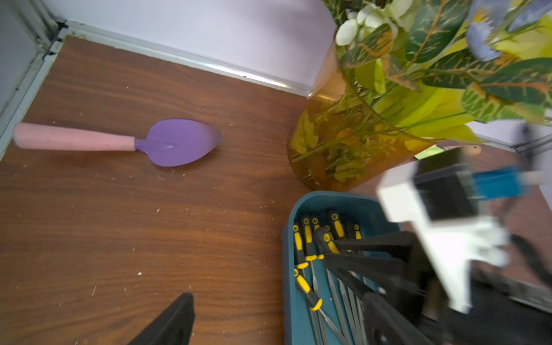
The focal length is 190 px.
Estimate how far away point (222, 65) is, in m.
0.379
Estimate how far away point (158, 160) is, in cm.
26.9
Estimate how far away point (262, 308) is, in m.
0.246
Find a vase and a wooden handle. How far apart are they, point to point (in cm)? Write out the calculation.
Vase: pixel (346, 144), depth: about 23.6 cm
Wooden handle: pixel (93, 143), depth: about 24.0 cm
Difference in the image plane: about 31.2 cm
Depth difference = 24.0 - 23.6 = 0.4 cm
Straight-line distance = sqrt(difference in the image plane^2 + depth difference^2) = sqrt(31.2^2 + 0.4^2) = 31.2 cm
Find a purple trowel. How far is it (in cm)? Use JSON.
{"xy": [179, 140], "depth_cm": 28.7}
